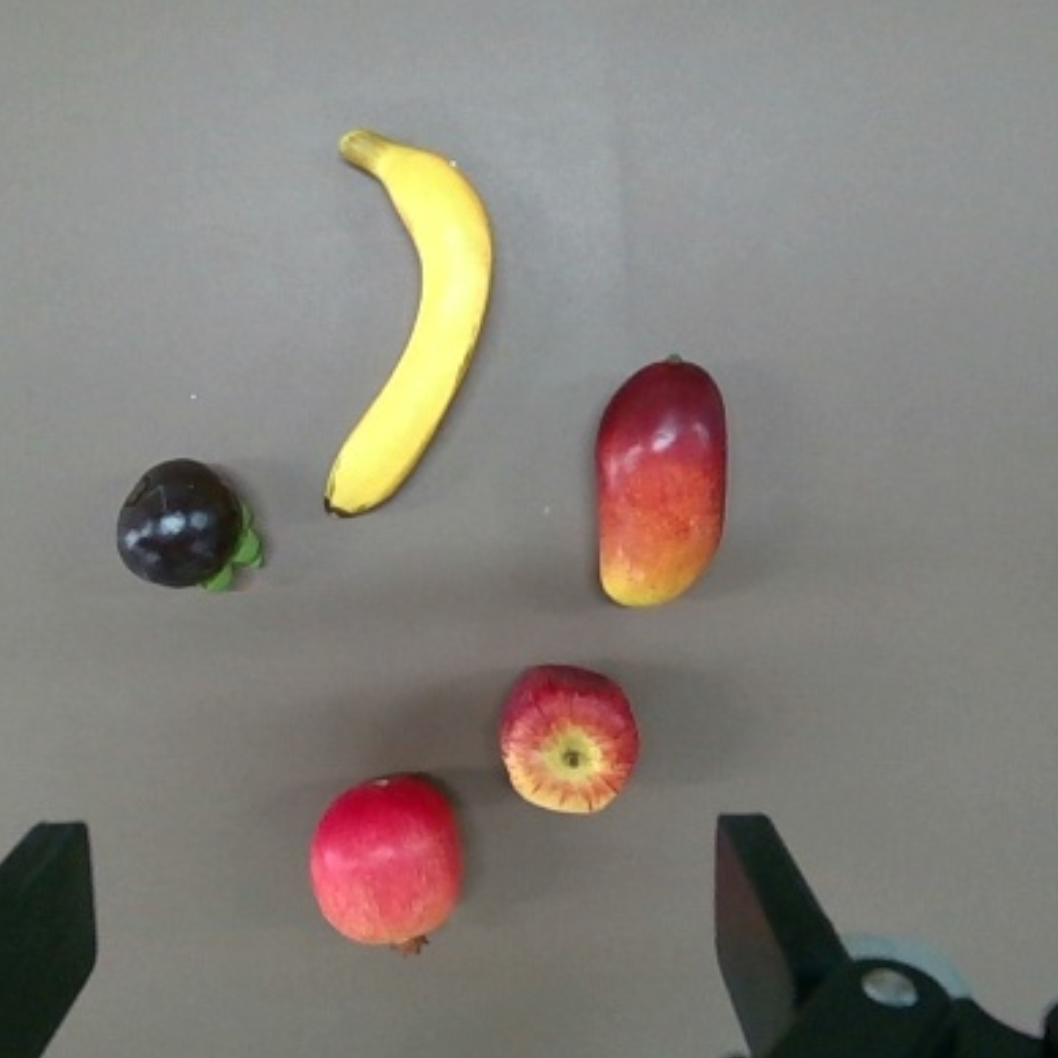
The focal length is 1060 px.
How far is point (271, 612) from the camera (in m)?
0.555
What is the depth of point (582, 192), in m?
0.535
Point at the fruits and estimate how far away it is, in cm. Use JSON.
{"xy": [399, 936], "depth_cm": 50.6}
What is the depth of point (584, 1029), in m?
0.574
